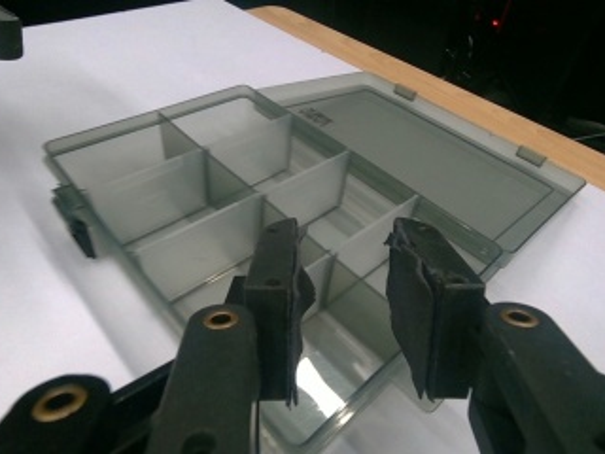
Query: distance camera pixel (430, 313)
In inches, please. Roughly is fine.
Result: About 3in.
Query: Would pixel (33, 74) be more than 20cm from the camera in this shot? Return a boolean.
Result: true
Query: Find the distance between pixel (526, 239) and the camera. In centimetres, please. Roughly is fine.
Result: I'd estimate 25cm.
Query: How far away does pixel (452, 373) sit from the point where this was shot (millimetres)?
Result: It's roughly 75mm from the lens.
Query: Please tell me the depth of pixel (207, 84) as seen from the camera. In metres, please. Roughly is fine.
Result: About 0.36m.
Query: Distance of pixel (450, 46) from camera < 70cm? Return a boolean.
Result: false
